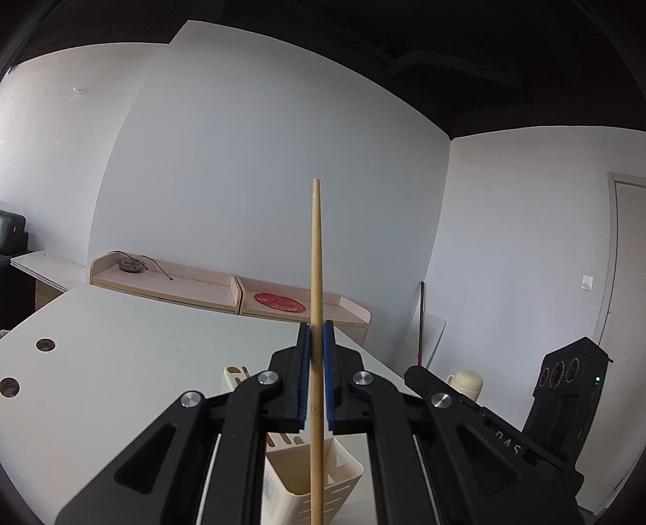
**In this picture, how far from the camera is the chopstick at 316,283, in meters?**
0.15 meters

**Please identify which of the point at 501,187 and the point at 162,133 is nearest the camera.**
The point at 162,133

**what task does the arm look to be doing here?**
It seems to be picking a chopstick out of, or putting it into, a white holder.

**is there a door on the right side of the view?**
Yes, a pale one.

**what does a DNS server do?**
It translates domain names into IP addresses.

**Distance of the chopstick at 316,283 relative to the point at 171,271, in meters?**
1.44 meters

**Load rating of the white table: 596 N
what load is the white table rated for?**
The white table is rated for 596 N.

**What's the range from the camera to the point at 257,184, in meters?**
1.45 meters

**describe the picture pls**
A black two-finger gripper holds a thin wooden stick upright over a white slotted holder, with a white table, low shelves and plain walls behind.

